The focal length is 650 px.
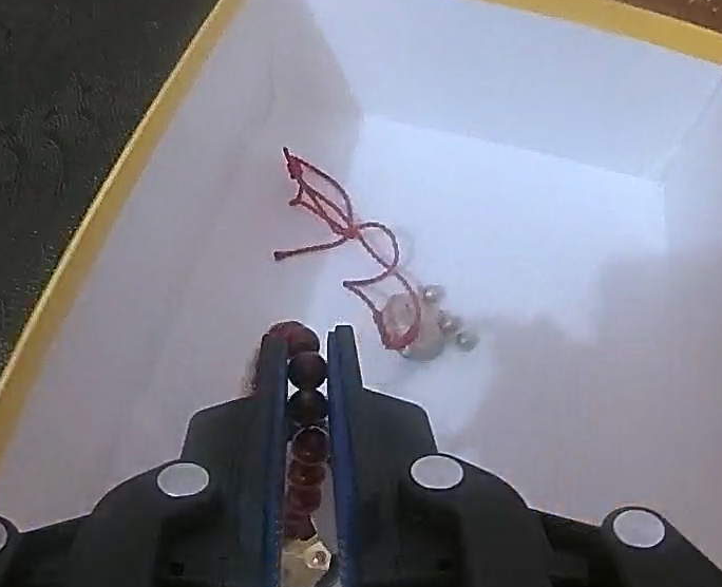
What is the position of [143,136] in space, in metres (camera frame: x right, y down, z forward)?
(-0.072, -0.051, 0.200)

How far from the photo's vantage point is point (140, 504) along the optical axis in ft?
0.26

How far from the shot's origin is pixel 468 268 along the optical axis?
1.026 feet

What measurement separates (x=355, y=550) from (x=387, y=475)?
0.56 inches

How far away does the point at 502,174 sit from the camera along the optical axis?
13.56 inches

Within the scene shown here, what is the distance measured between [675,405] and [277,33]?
0.27 metres

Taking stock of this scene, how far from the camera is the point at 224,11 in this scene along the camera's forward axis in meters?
0.24

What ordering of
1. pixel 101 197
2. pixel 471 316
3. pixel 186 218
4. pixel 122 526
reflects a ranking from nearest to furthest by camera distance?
pixel 122 526
pixel 101 197
pixel 186 218
pixel 471 316

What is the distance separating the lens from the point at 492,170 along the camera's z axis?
345mm

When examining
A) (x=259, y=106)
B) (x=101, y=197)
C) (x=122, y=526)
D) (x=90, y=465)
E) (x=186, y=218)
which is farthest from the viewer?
(x=259, y=106)

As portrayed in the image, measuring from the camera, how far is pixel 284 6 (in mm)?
297

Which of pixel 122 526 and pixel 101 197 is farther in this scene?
pixel 101 197

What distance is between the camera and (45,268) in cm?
28.9

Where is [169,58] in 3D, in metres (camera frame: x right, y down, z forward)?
(-0.120, -0.147, 0.376)

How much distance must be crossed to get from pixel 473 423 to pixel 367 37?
0.19 meters

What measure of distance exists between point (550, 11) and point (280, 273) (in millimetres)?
178

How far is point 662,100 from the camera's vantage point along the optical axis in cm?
29.9

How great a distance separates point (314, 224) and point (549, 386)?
13.7 centimetres

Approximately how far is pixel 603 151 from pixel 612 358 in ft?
0.40

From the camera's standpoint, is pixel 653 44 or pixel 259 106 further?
pixel 259 106

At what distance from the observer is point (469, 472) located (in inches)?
3.41

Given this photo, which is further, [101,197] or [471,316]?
[471,316]

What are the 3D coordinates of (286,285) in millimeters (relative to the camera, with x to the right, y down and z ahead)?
(-34, -4, 297)
